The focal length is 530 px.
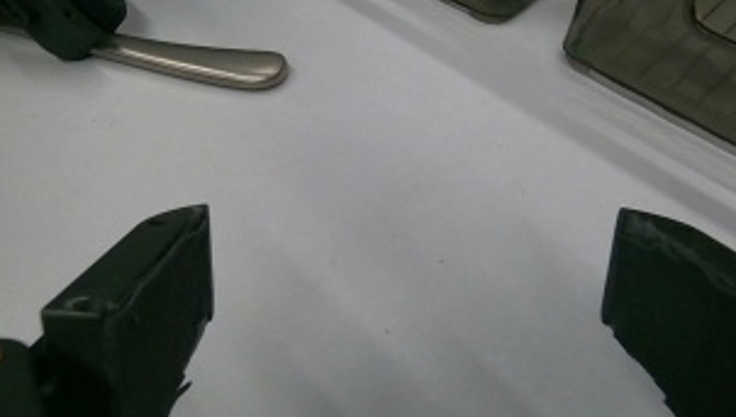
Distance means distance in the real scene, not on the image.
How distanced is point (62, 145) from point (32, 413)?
148 millimetres

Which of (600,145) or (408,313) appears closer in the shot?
(408,313)

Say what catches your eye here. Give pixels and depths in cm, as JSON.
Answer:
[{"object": "handle", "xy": [205, 59], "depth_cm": 19.2}]

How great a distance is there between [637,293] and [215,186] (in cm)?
11.9

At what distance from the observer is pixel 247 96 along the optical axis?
18.7 centimetres

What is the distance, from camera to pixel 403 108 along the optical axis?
0.181m

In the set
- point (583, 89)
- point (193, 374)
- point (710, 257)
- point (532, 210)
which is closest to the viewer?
point (710, 257)

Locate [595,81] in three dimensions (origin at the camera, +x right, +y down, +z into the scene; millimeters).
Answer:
(81, -45, 188)

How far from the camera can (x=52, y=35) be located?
0.625ft

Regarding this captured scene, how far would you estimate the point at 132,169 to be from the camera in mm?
167

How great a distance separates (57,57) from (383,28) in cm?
12.7

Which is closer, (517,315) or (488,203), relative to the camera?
(517,315)

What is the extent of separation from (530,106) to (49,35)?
6.90 inches

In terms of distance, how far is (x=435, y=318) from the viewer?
0.443 feet

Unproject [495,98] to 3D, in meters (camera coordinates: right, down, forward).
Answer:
(0.044, -0.038, 0.183)

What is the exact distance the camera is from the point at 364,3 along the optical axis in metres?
0.219

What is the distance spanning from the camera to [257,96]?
0.187 m

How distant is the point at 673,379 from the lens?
0.266 ft
